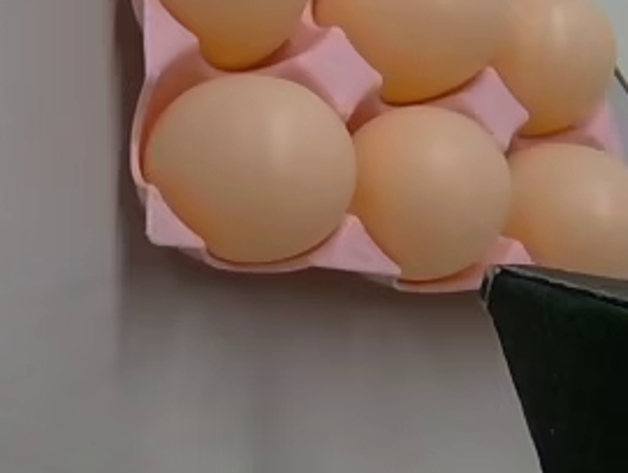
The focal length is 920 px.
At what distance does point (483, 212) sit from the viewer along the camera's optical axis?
202 mm

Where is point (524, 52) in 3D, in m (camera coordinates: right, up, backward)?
(0.052, 0.046, -0.241)

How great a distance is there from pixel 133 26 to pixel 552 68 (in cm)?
10.6

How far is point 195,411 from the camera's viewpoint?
0.18 m

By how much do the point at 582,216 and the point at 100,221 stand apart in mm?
111

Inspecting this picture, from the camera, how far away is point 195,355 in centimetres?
19.1

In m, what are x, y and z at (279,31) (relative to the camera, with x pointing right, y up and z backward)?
(-0.008, 0.046, -0.205)

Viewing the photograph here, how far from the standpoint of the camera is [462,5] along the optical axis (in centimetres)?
22.2

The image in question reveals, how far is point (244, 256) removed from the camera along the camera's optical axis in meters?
0.18

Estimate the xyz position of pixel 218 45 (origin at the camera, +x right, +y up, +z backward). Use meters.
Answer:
(-0.021, 0.042, -0.200)

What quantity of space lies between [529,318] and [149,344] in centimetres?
10.4

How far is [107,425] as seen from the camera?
0.560 feet

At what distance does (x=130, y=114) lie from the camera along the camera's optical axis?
0.712 feet

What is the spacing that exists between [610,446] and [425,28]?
151 mm

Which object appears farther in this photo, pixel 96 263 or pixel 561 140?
pixel 561 140

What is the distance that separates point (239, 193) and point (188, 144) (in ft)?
0.05

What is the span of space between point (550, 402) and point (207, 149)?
10.0 centimetres

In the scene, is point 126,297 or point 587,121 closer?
point 126,297

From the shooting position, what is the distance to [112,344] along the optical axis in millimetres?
181

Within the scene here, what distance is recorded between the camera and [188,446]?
0.584 feet

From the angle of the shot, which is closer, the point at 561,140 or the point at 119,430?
the point at 119,430
